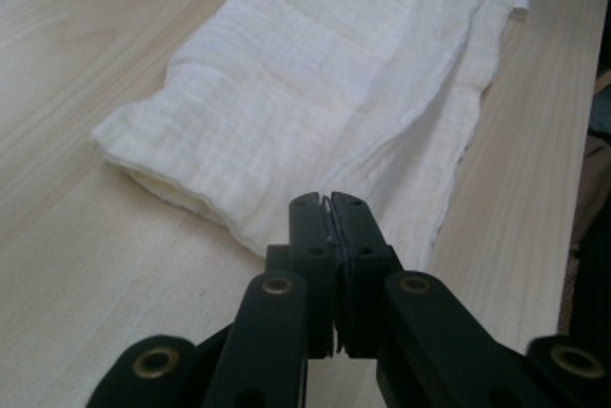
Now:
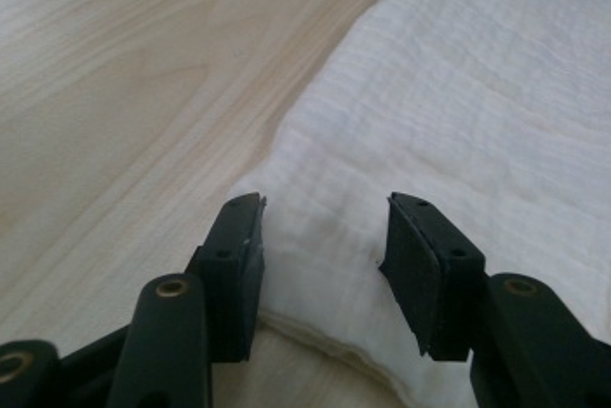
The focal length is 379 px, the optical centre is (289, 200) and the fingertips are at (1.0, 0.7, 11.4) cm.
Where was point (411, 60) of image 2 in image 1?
[274, 15]
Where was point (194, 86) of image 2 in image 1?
[104, 44]
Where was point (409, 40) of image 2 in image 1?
[273, 2]
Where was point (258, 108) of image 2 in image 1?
[154, 58]
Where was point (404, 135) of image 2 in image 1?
[264, 58]
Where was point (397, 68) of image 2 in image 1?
[261, 20]
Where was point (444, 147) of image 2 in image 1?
[297, 72]
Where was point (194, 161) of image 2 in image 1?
[101, 94]
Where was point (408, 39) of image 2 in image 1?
[271, 1]
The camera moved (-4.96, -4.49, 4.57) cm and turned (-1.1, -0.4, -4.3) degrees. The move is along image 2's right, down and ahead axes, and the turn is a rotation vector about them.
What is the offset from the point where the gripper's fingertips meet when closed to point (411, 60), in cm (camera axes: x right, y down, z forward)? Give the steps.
Same point in image 1: (274, 15)
Lens distortion: small
Corrected for the turn = (274, 15) rotated by (1.1, 0.4, 4.3) degrees = (291, 5)
Parallax in x = 291 - 411 = -120 px
Pixels from centre = 291 - 289 = 2 px
Depth = (focal length · move right - pixels from centre · move ahead) / parallax = (379 · (-4.96) - 2 · 4.57) / (-120) = (-1879.84 - 9.14) / (-120) = -1888.98 / (-120) = 15.7 cm
Right of the camera = (x - centre x) · depth / focal length = (411 - 289) · 15.7 / 379 = 5.1 cm
Down from the camera = (y - centre y) · depth / focal length = (60 - 200) · 15.7 / 379 = -5.8 cm
From the fingertips = (right, down, depth) - fingertips = (5.1, -5.8, 15.7) - (1.0, 0.7, 11.4) = (4.1, -6.5, 4.3) cm
Between the fingers? no
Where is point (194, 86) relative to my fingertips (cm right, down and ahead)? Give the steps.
Same point in image 1: (104, 44)
Lens distortion: small
Corrected for the turn = (104, 44) rotated by (1.1, 0.4, 4.3) degrees = (118, 23)
Parallax in x = 118 - 194 = -76 px
Pixels from centre = 118 - 289 = -171 px
Depth = (focal length · move right - pixels from centre · move ahead) / parallax = (379 · (-4.96) - (-171) · 4.57) / (-76) = (-1879.84 - (-781.47)) / (-76) = -1098.37 / (-76) = 14.5 cm
Right of the camera = (x - centre x) · depth / focal length = (194 - 289) · 14.5 / 379 = -3.6 cm
Down from the camera = (y - centre y) · depth / focal length = (86 - 200) · 14.5 / 379 = -4.4 cm
From the fingertips = (right, down, depth) - fingertips = (-3.6, -4.4, 14.5) - (1.0, 0.7, 11.4) = (-4.6, -5.1, 3.1) cm
Between the fingers? no
